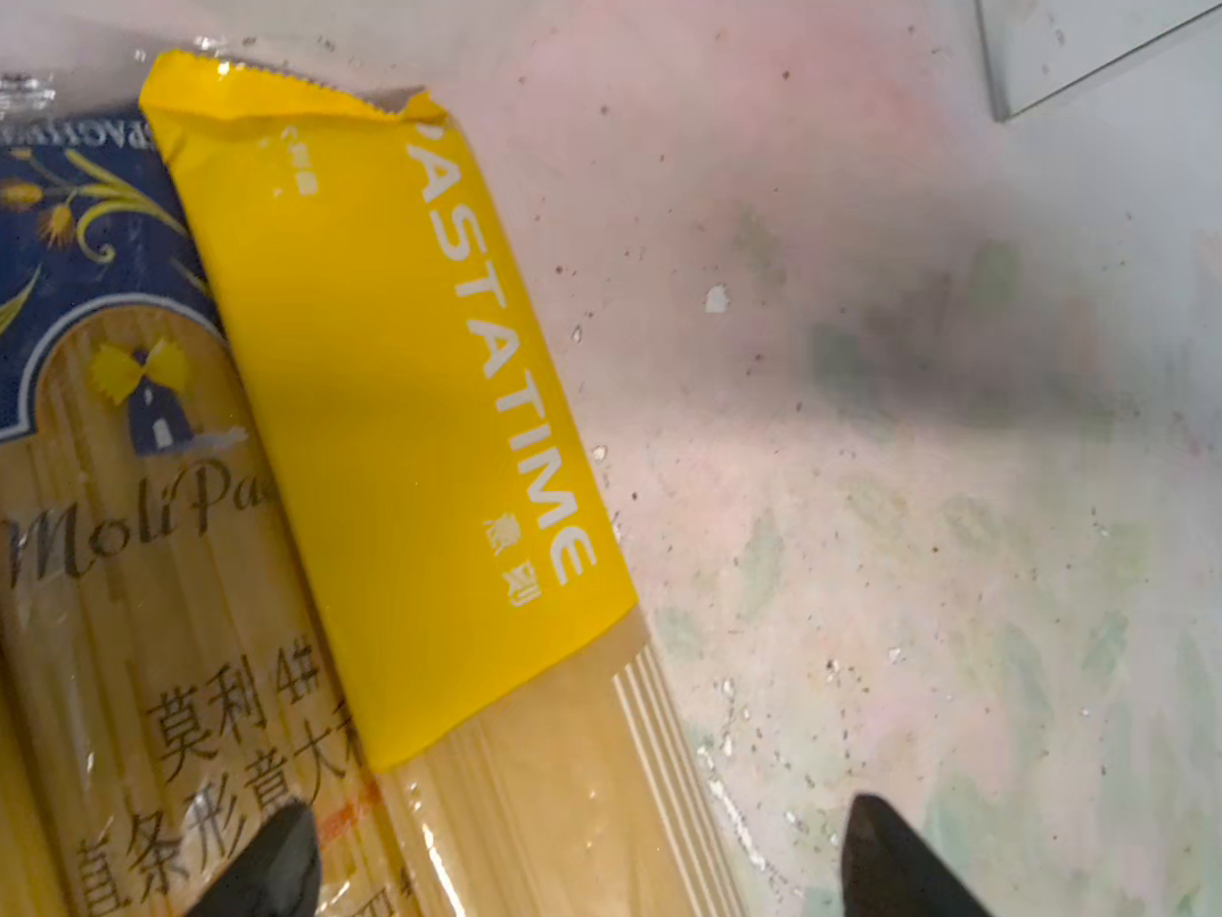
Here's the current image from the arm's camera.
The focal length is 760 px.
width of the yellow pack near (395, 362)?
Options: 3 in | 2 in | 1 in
3 in
